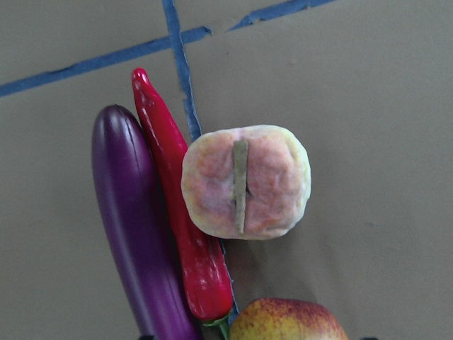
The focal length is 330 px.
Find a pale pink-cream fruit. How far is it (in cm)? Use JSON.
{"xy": [279, 177], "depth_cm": 17.2}
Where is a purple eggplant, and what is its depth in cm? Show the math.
Pixel: (126, 180)
Edges: (107, 235), (166, 219)
Size in pixels = √((166 - 107)² + (235 - 219)²) = 61 px
Physical size ≈ 3.9 cm
Depth = focal length × physical size / size in pixels = 330 × 3.9 / 61 = 21.1 cm
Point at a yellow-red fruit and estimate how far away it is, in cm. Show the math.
Pixel: (267, 319)
Edges: (236, 319), (336, 319)
Size in pixels = 336 - 236 = 100 px
Physical size ≈ 5.9 cm
Depth = focal length × physical size / size in pixels = 330 × 5.9 / 100 = 19.5 cm
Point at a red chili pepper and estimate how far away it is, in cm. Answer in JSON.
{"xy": [208, 290], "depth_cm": 21.1}
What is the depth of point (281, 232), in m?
0.18
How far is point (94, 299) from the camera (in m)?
0.26
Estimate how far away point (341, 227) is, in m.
0.23
